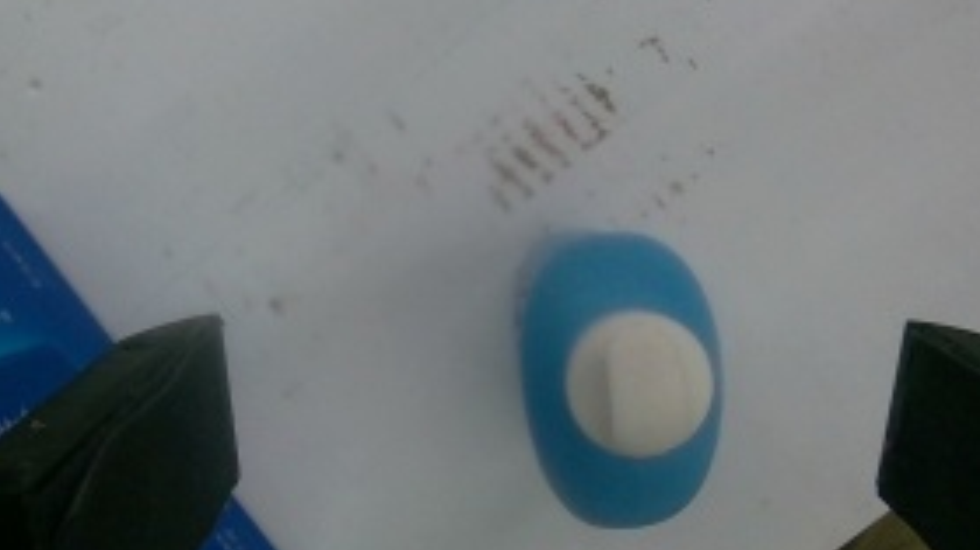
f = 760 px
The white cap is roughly 31mm across.
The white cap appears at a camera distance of 164mm.
